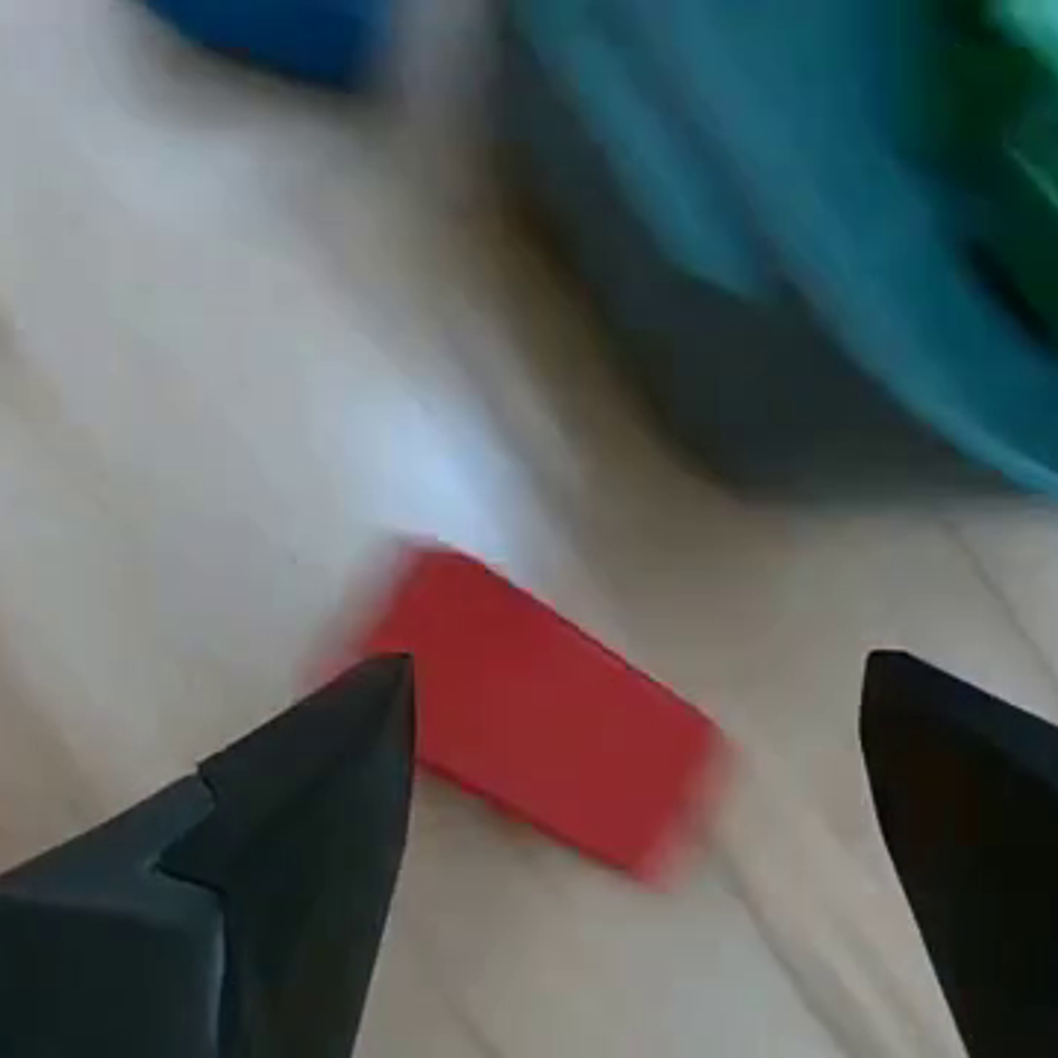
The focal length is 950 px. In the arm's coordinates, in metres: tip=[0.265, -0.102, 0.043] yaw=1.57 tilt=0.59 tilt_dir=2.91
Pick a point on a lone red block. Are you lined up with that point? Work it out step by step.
Lone red block: at (533, 715)
Where the gripper would land: (577, 703)
Error right in the picture ~ -0.007 m
Error up in the picture ~ -0.002 m
Picture right, in the arm's axes = (cos(yaw), sin(yaw)) = (cos(1.57), sin(1.57)) = (0.001, 1.000)
Picture up, in the arm's axes = (-sin(yaw), cos(yaw)) = (-1.000, 0.001)
Move = error right * picture right + error up * picture up = -0.007 * (0.001, 1.000) + (-0.002) * (-1.000, 0.001) = (0.002, -0.007) m
Target = tip + move = (0.265, -0.102) + (0.002, -0.007) = (0.267, -0.109) m
Length of the move = sqrt(0.002**2 + (-0.007)**2) = 0.007 m
Lined up (within 0.02 m)? 0.007 < 0.02, so yes
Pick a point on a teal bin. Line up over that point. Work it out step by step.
Teal bin: at (974, 265)
Where the gripper would land: (577, 703)
Error right in the picture ~ 0.075 m
Error up in the picture ~ 0.081 m
Picture right, in the arm's axes = (cos(yaw), sin(yaw)) = (cos(1.57), sin(1.57)) = (0.001, 1.000)
Picture up, in the arm's axes = (-sin(yaw), cos(yaw)) = (-1.000, 0.001)
Move = error right * picture right + error up * picture up = 0.075 * (0.001, 1.000) + 0.081 * (-1.000, 0.001) = (-0.081, 0.075) m
Target = tip + move = (0.265, -0.102) + (-0.081, 0.075) = (0.184, -0.027) m
Length of the move = sqrt((-0.081)**2 + 0.075**2) = 0.110 m
Lined up before the move (within 0.02 m)? 0.110 >= 0.02, so no
